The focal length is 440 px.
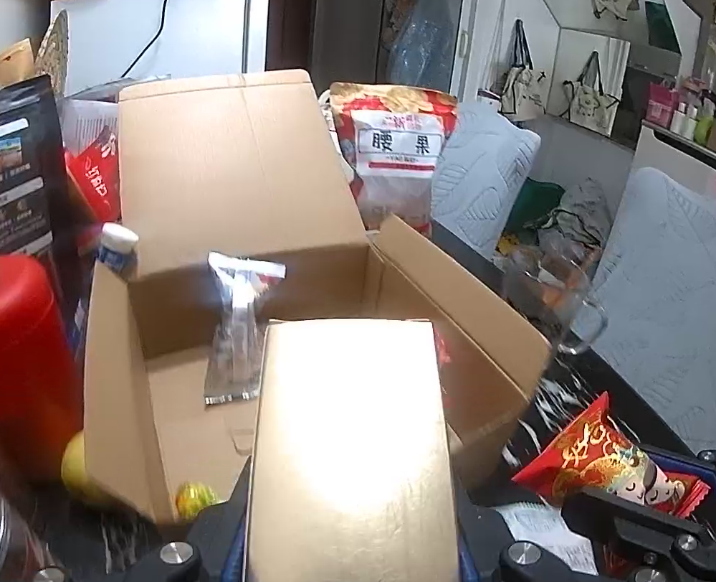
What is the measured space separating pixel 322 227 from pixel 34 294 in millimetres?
269

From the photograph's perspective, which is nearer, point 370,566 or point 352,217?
point 370,566

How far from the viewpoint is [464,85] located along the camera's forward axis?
74.28 inches

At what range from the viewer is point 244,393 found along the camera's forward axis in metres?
0.353

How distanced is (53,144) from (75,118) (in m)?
0.235

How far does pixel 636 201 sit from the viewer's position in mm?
695

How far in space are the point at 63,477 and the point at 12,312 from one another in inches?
4.49

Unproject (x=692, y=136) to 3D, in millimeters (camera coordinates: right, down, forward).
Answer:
(1289, -656, 1271)

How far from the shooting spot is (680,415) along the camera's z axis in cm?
57.9

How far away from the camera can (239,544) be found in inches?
2.98

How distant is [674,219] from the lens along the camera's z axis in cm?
64.5

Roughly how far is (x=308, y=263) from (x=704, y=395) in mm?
669

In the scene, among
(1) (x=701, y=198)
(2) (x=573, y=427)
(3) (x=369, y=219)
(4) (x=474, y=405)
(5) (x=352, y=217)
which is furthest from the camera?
(1) (x=701, y=198)

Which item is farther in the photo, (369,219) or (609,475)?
(369,219)

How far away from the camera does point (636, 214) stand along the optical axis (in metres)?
0.696

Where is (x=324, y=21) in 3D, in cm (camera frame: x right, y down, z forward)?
(-26.5, -234.8, 328.6)

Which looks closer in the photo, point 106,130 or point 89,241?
point 89,241

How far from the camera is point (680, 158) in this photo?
4.355ft

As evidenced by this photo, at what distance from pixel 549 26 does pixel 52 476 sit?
260.1 centimetres

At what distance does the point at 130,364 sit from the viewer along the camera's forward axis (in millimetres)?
257

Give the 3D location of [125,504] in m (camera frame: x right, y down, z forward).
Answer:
(-0.104, 0.092, 0.159)

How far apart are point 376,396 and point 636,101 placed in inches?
117.56

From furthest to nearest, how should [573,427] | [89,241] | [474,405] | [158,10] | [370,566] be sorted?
[158,10] → [89,241] → [474,405] → [573,427] → [370,566]
